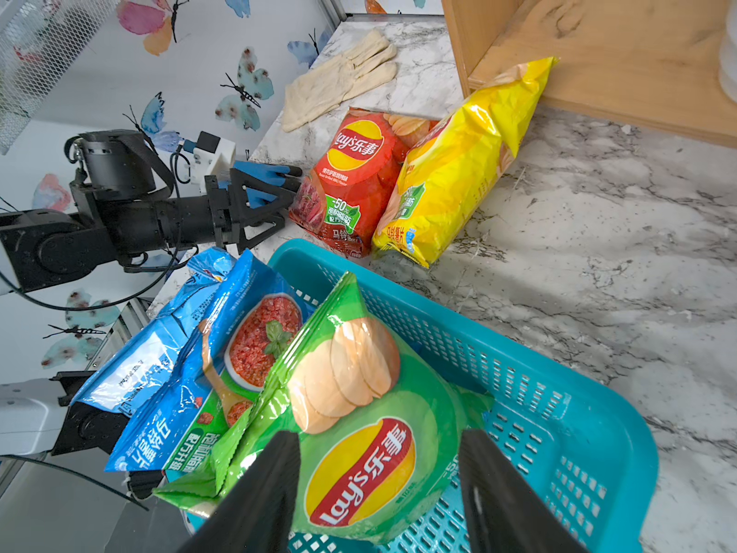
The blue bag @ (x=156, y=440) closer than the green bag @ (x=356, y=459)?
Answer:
no
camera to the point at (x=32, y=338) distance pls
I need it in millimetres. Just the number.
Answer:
555
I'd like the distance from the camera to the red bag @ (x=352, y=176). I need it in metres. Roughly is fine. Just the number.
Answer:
0.38
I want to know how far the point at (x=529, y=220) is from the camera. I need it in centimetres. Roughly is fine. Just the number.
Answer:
34
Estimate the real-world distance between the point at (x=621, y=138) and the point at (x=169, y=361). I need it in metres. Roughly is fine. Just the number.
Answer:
0.49
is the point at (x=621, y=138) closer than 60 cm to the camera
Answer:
yes
